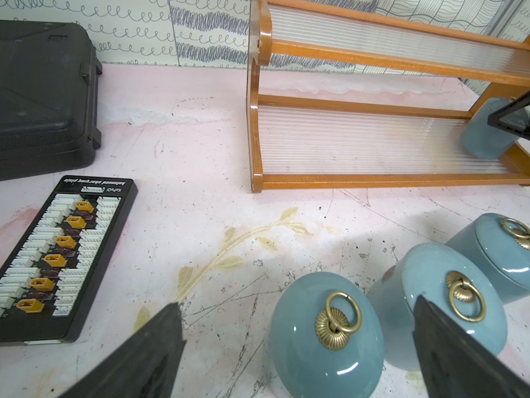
The pale blue tea canister located at (324, 339) lies ahead of the gripper tips, along the gripper axis, by 25 millimeters.
The lateral and vertical move bringing the gripper in line with the pale blue tea canister located at (324, 339) is 15 millimeters right and 54 millimeters down.
